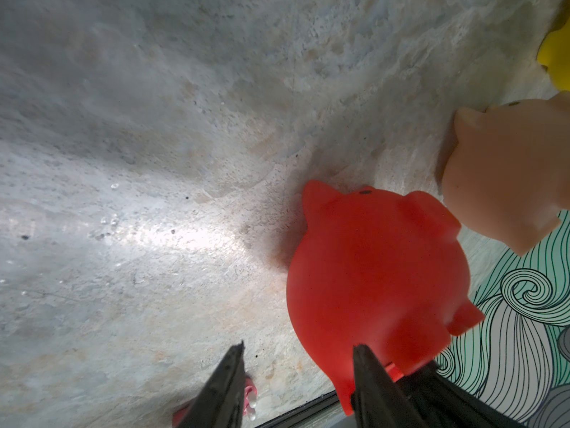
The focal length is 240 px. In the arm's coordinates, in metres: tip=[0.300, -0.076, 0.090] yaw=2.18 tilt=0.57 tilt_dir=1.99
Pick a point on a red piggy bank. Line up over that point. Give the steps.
Red piggy bank: at (378, 281)
Going straight down, the gripper lands at: (230, 239)
Offset right in the picture ≈ 0.049 m
Offset up in the picture ≈ 0.004 m
Picture right, in the arm's axes = (cos(yaw), sin(yaw)) = (cos(2.18), sin(2.18)) = (-0.572, 0.820)
Picture up, in the arm's axes = (-sin(yaw), cos(yaw)) = (-0.820, -0.572)
Move = offset right × picture right + offset up × picture up = 0.049 × (-0.572, 0.820) + 0.004 × (-0.820, -0.572) = (-0.031, 0.038) m
New position = tip + move = (0.300, -0.076) + (-0.031, 0.038) = (0.269, -0.038) m
Distance to move = √((-0.031)² + 0.038²) = 0.049 m
Lined up already (within 0.02 m)? 0.049 ≥ 0.02, so no
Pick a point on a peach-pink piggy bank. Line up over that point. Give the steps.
Peach-pink piggy bank: at (529, 166)
Going straight down, the gripper lands at: (230, 239)
Offset right in the picture ≈ 0.211 m
Offset up in the picture ≈ 0.025 m
Picture right, in the arm's axes = (cos(yaw), sin(yaw)) = (cos(2.18), sin(2.18)) = (-0.572, 0.820)
Picture up, in the arm's axes = (-sin(yaw), cos(yaw)) = (-0.820, -0.572)
Move = offset right × picture right + offset up × picture up = 0.211 × (-0.572, 0.820) + 0.025 × (-0.820, -0.572) = (-0.141, 0.159) m
New position = tip + move = (0.300, -0.076) + (-0.141, 0.159) = (0.159, 0.083) m
Distance to move = √((-0.141)² + 0.159²) = 0.213 m
Lined up already (within 0.02 m)? 0.213 ≥ 0.02, so no
